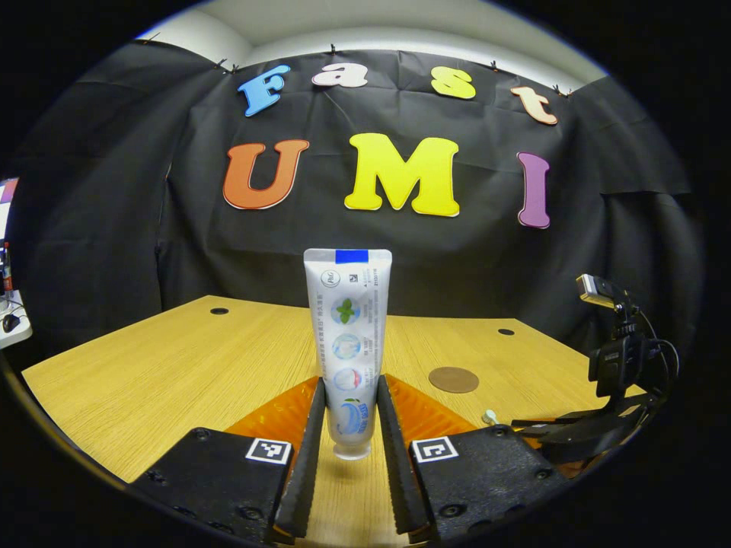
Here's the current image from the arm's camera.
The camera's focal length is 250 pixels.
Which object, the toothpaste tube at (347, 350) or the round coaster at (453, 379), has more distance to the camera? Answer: the round coaster
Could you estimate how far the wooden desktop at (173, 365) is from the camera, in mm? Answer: 265 mm
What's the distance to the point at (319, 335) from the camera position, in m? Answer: 0.109 m
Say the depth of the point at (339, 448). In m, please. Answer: 0.129 m
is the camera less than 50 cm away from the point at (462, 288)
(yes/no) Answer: no
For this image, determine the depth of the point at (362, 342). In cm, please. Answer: 11.0 cm
